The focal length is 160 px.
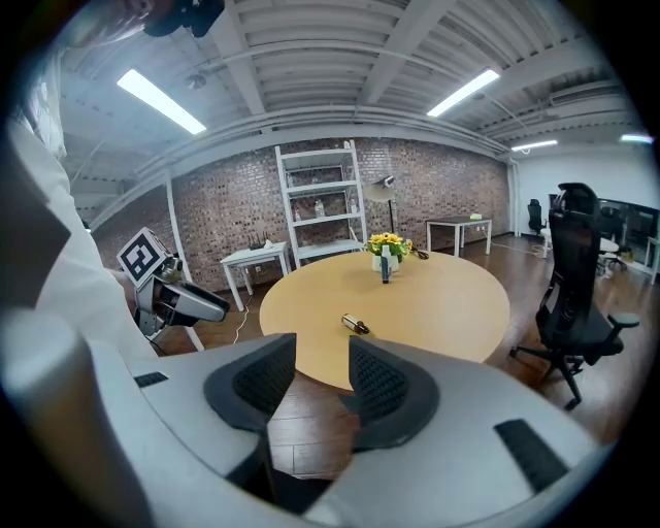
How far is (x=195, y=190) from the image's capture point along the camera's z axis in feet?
7.109

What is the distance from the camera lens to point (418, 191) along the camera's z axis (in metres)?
2.712

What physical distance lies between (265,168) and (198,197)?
1338mm

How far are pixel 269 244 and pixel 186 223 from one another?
1.927 metres

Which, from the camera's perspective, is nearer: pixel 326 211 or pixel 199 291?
pixel 199 291

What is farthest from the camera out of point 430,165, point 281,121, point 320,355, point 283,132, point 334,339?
point 430,165

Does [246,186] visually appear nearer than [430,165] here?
Yes

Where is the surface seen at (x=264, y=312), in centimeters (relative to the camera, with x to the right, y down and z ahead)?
(-22.6, 20.1, 52.6)

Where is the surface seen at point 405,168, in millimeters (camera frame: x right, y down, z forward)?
(1540, -1734, 2584)

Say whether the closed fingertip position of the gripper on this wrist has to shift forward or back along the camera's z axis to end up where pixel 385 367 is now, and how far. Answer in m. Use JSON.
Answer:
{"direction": "back", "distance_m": 0.041}

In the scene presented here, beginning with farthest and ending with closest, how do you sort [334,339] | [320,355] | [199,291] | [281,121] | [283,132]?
[283,132], [281,121], [334,339], [320,355], [199,291]

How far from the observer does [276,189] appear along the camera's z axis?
239.8 cm

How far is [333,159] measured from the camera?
2068 mm

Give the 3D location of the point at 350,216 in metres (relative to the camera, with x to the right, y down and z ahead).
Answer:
(0.311, -0.552, 1.996)

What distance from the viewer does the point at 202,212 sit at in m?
2.283

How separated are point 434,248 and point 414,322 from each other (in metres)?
3.477

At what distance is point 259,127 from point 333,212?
72.13 inches

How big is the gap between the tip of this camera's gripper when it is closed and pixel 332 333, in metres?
0.313

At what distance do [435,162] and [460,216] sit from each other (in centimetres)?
139.0

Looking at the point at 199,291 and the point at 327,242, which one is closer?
the point at 199,291

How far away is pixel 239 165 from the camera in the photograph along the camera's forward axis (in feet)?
7.240

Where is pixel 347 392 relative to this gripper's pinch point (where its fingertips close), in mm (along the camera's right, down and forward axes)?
(44, 193, 123)

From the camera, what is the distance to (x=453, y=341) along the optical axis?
0.263 m

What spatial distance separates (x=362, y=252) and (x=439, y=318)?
0.814 meters

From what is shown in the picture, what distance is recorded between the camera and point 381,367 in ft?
0.223

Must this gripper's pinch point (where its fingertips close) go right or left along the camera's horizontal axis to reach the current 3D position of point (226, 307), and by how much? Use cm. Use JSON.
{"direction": "left", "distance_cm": 18.3}

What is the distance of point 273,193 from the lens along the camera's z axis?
94.74 inches
